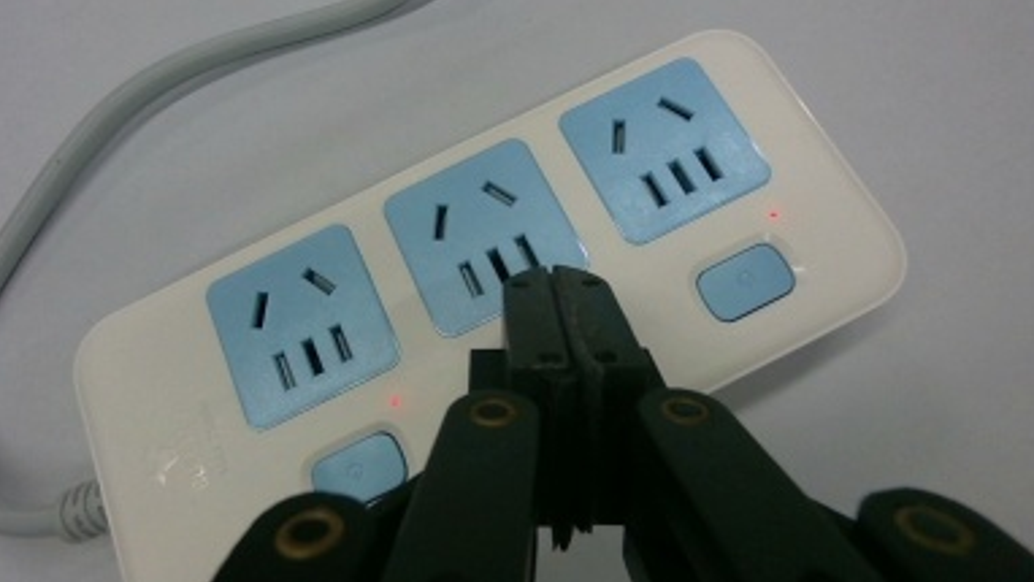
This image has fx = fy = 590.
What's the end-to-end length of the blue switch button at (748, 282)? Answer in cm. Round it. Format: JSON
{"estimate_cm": 2}

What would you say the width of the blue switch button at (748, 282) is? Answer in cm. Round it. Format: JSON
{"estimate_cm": 1}

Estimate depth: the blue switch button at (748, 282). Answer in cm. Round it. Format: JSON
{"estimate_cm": 12}

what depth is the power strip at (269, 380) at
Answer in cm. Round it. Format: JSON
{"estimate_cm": 12}

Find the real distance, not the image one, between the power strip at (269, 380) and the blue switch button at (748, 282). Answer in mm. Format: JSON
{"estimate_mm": 98}

